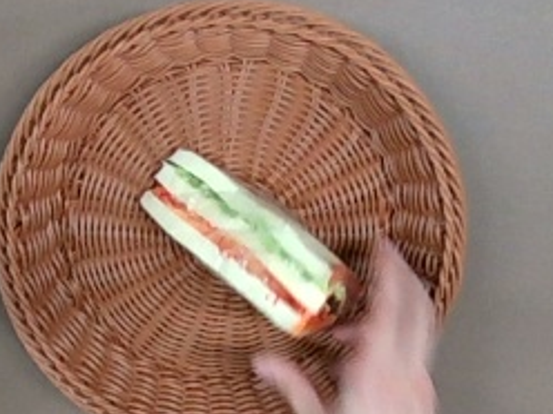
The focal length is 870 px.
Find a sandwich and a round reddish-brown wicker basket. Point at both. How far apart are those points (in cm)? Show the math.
Sandwich: at (235, 232), depth: about 49.7 cm
Round reddish-brown wicker basket: at (264, 87), depth: about 55.0 cm
Offset in the image plane: about 9.6 cm
Depth offset = 55.0 - 49.7 = 5.3 cm
Total distance = sqrt(offset in the image plane^2 + depth offset^2) = sqrt(9.6^2 + 5.3^2) = 11.0 cm
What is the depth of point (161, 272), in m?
0.59
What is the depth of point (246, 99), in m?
0.55
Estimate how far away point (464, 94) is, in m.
0.56
